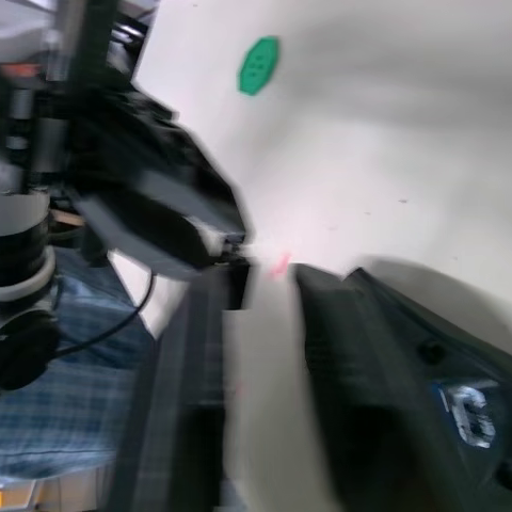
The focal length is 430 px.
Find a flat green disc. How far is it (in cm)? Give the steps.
Location: (258, 64)
Edges: (245, 93), (272, 36)
Apparent span = √((272 - 245)² + (93 - 36)²) = 63 px
Real span ≈ 4.7 cm
Depth = focal length × real span / apparent span = 430 × 4.7 / 63 = 32.1 cm
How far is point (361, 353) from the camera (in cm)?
6.5
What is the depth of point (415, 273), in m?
0.194
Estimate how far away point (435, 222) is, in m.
0.192
